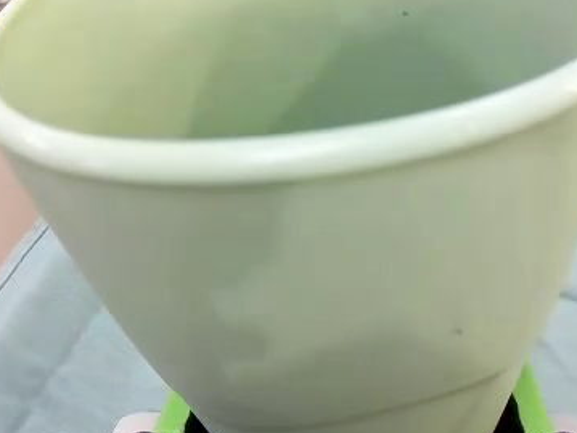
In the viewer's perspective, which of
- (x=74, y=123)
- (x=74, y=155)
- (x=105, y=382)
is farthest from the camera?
(x=105, y=382)

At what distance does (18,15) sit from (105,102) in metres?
0.024

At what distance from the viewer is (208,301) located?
0.060 m

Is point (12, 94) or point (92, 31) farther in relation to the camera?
point (92, 31)

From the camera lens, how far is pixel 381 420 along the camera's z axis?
78mm

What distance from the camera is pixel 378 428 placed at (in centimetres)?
8.0

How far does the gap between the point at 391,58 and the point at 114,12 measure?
0.179ft

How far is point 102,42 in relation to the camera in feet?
0.309

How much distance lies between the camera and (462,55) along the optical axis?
0.342ft

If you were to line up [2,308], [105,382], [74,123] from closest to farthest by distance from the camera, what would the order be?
[74,123], [105,382], [2,308]

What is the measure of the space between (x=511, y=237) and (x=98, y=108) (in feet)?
0.231

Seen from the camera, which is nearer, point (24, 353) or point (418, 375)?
point (418, 375)

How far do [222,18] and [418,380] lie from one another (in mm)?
76

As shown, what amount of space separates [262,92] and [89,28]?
4.1 centimetres

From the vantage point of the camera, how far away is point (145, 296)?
64mm

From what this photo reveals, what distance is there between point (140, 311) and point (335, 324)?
23mm

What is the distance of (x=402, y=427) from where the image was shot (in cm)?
8.1

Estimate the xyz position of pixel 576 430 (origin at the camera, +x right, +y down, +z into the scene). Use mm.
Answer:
(54, 42, 97)

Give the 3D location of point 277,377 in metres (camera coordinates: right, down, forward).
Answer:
(-0.002, 0.020, 0.070)

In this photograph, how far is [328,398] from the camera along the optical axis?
0.238ft

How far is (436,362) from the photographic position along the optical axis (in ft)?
0.226

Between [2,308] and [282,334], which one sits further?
[2,308]

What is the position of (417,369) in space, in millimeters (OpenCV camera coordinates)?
(15, 19, 69)
